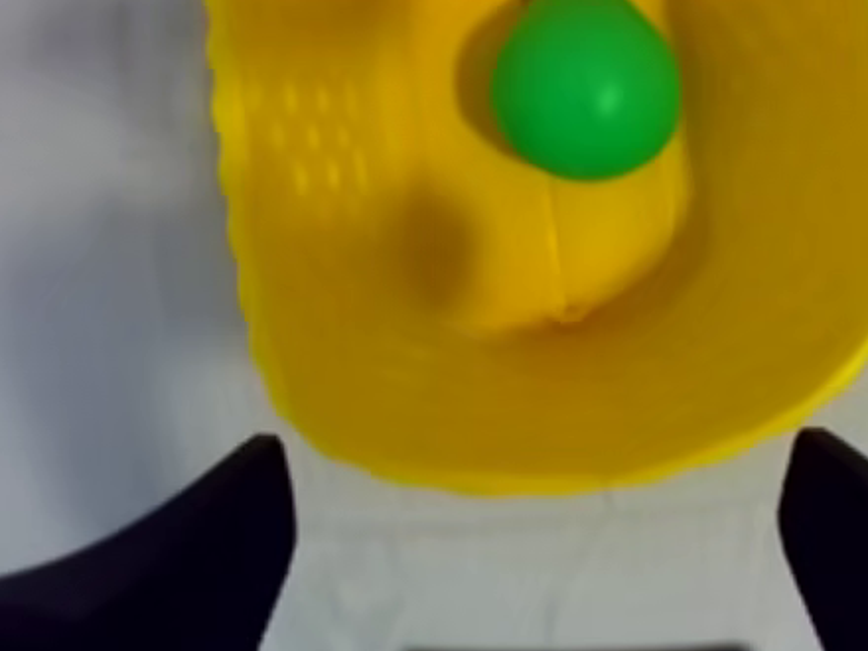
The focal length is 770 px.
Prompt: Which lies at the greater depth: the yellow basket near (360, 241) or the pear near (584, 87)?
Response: That's the yellow basket.

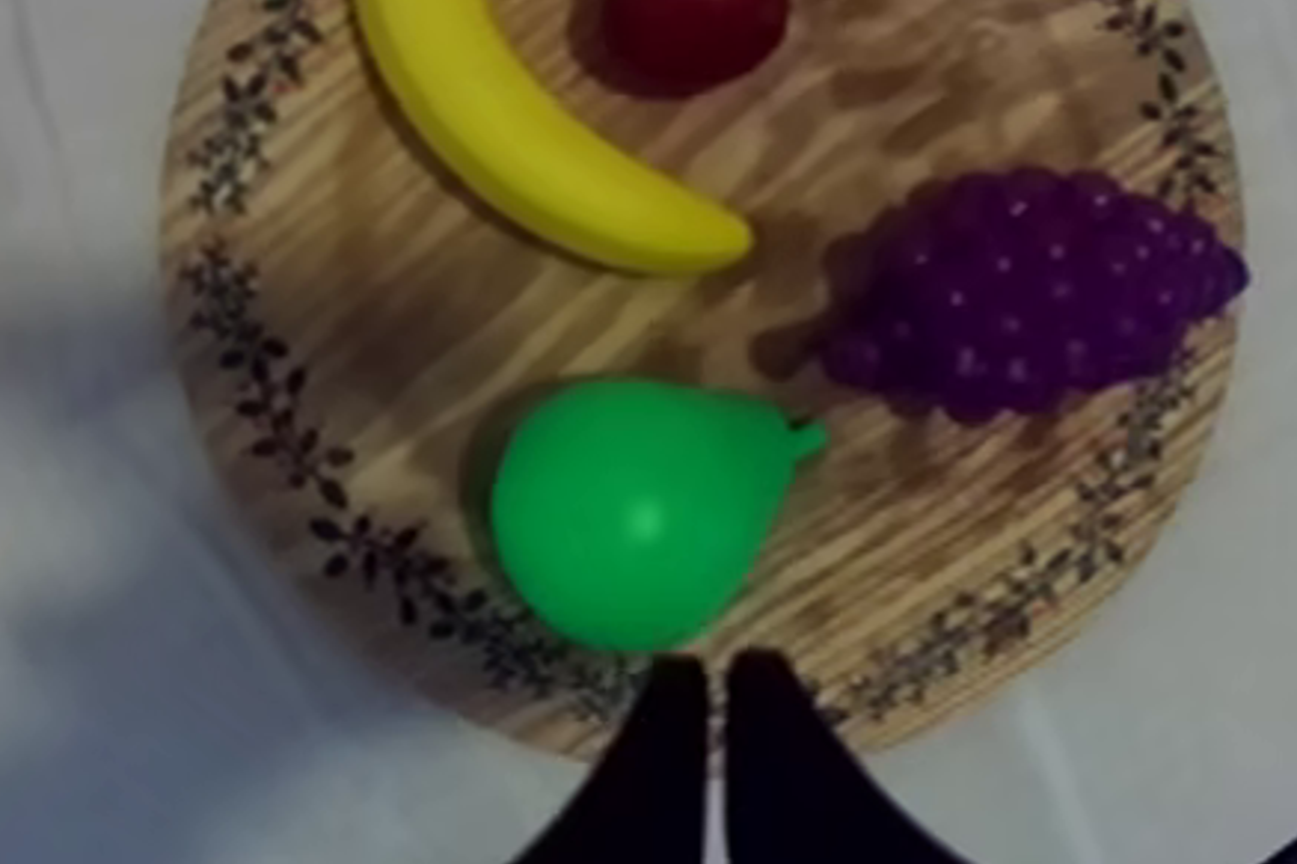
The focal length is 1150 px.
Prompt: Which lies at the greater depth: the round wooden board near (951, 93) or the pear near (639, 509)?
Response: That's the round wooden board.

